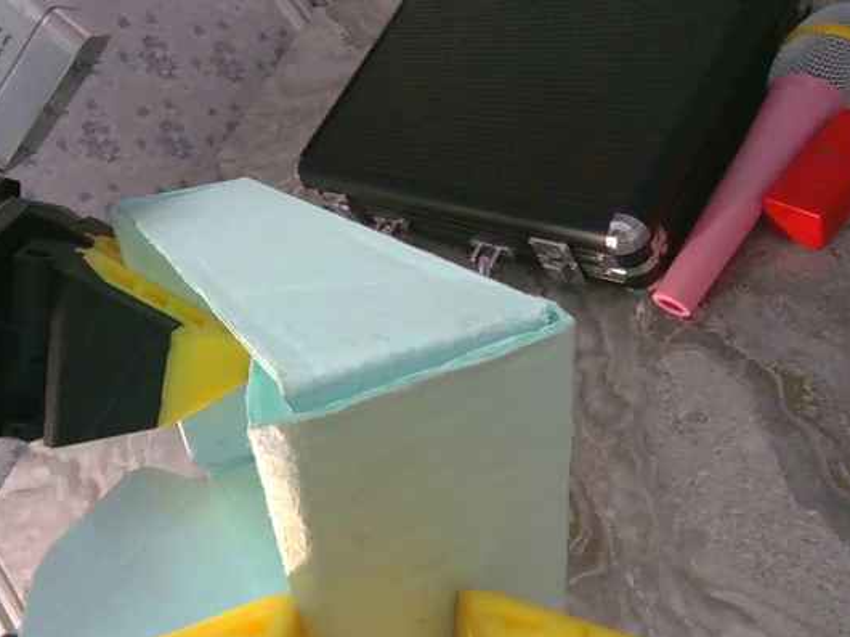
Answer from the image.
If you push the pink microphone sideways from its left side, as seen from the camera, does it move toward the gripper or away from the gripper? away from the gripper
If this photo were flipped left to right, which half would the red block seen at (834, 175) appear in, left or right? left
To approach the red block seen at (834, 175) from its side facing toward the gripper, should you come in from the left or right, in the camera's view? left
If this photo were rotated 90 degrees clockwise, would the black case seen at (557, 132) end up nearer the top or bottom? bottom
